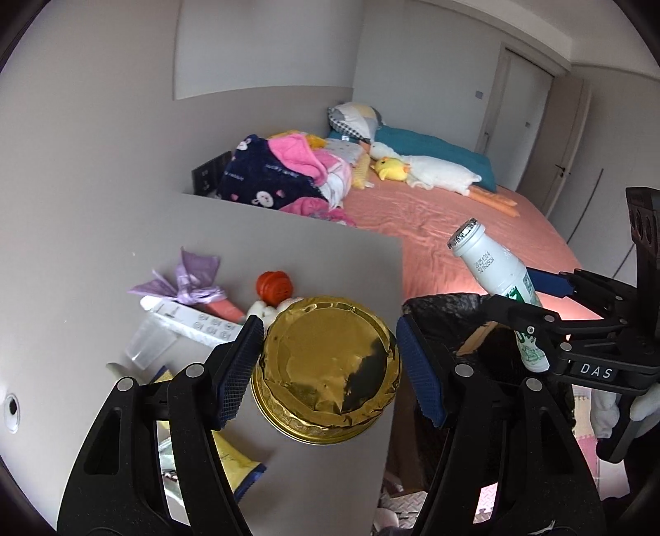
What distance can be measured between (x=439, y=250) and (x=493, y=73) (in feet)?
8.77

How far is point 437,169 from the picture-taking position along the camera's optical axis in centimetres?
143.4

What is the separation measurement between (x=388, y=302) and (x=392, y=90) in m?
2.81

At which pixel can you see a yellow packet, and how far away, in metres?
(235,458), 0.152 metres

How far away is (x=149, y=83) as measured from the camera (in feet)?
0.91

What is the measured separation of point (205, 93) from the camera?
0.45 m

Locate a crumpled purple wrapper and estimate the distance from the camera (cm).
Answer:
(186, 276), 28.7 cm

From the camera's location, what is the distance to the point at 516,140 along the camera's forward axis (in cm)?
302.5

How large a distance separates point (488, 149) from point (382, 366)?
14.756 ft

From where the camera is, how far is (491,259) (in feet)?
0.49

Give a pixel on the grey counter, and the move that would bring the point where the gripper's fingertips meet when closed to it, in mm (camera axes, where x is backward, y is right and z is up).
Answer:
(314, 256), offset (-262, -27, 45)

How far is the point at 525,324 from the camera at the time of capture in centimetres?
11.5

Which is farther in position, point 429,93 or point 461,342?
point 429,93

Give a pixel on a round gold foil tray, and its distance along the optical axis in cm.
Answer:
(328, 365), 10.3 cm

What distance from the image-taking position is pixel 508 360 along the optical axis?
49.1 centimetres

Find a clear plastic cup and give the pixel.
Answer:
[151, 349]

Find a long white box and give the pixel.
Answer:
[194, 324]

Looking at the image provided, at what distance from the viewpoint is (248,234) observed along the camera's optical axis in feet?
1.35

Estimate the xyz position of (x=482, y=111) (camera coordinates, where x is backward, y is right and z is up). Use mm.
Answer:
(-2181, 1740, 1754)

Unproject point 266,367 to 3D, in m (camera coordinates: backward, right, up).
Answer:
(-0.098, -0.027, -0.044)

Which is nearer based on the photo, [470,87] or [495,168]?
[470,87]

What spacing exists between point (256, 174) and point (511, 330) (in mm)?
739

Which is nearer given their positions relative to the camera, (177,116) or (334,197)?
(177,116)
